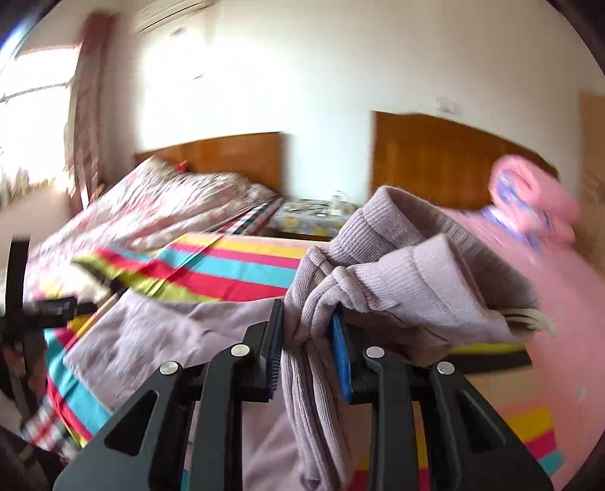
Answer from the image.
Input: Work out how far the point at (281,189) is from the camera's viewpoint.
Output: 166.2 centimetres
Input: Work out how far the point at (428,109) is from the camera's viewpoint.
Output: 121.8 centimetres
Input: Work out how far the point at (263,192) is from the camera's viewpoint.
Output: 153.4 centimetres
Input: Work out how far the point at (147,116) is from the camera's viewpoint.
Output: 152.8 centimetres
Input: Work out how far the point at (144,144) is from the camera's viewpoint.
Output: 166.7 centimetres
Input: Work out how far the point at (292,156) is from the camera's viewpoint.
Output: 156.7 centimetres
